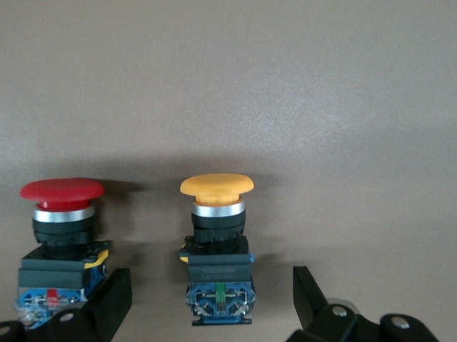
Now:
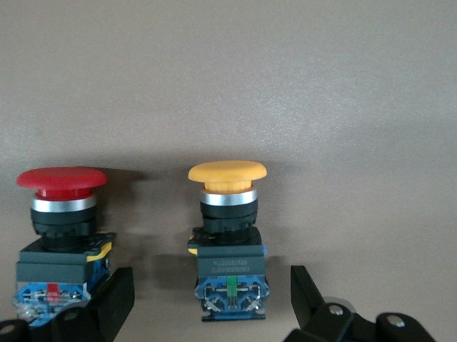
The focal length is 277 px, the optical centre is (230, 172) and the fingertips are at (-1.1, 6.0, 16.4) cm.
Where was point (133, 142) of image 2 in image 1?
[129, 155]
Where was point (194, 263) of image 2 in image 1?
[186, 269]
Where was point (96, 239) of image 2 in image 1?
[93, 247]
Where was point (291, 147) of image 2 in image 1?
[278, 161]
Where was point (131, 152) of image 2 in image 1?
[128, 165]
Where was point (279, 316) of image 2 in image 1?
[267, 320]
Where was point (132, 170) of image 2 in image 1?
[128, 182]
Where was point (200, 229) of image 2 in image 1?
[191, 238]
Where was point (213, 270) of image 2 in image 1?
[203, 277]
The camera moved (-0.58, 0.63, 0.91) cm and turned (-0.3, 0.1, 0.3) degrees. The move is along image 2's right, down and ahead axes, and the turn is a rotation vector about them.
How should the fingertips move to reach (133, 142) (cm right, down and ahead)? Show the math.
Match in image 1: (129, 155)
Lens distortion: small
Without the rotation = (129, 155) rotated by (0.3, -0.1, -0.3) degrees = (128, 154)
Shift in y = 154 − 142 = 12 px
Pixels from centre = 154 − 172 = -18 px
Depth = (focal length × move down − pixels from centre × move ahead) ÷ shift = (277 × 0.63 − (-18) × 0.91) ÷ 12 = (174.51 − (-16.38)) ÷ 12 = 190.89 ÷ 12 = 15.9 cm
Right of the camera = (x − centre x) × depth ÷ focal length = (133 − 230) × 15.9 ÷ 277 = -5.6 cm
Down from the camera = (y − centre y) × depth ÷ focal length = (142 − 172) × 15.9 ÷ 277 = -1.7 cm
Offset = (right, down, depth) − fingertips = (-5.6, -1.7, 15.9) − (-1.1, 6.0, 16.4) = (-4.5, -7.7, -0.5) cm
Between the fingers? no
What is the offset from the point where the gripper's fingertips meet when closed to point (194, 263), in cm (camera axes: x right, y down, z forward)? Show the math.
Match in image 1: (186, 269)
Lens distortion: small
Without the rotation = (186, 269) rotated by (0.3, -0.1, -0.3) degrees = (186, 268)
Shift in x = 186 − 194 = -8 px, too small to triangulate
Estimated depth ≈ 16.3 cm
Right of the camera = (x − centre x) × depth ÷ focal length = (194 − 230) × 16.3 ÷ 277 = -2.1 cm
Down from the camera = (y − centre y) × depth ÷ focal length = (263 − 172) × 16.3 ÷ 277 = 5.4 cm
Offset = (right, down, depth) − fingertips = (-2.1, 5.4, 16.3) − (-1.1, 6.0, 16.4) = (-1.0, -0.6, -0.1) cm
Between the fingers? yes
